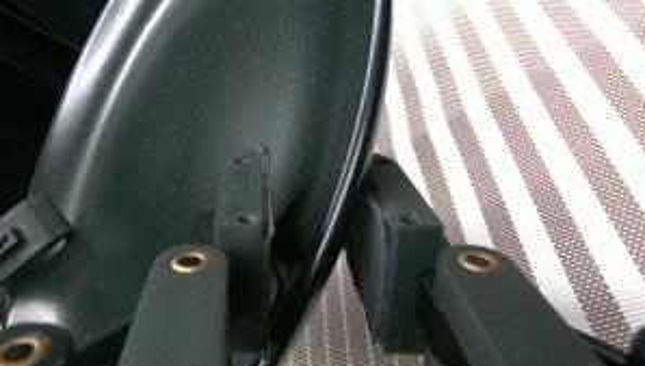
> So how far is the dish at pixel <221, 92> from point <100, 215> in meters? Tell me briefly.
Just about 0.085 meters.
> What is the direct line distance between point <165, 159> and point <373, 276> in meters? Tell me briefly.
Just about 0.132 meters.
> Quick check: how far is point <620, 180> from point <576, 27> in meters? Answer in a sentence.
I get 0.091 meters.
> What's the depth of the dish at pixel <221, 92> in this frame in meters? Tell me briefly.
About 0.176 meters.
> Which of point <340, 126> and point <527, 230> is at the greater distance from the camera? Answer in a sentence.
I'd go with point <527, 230>.
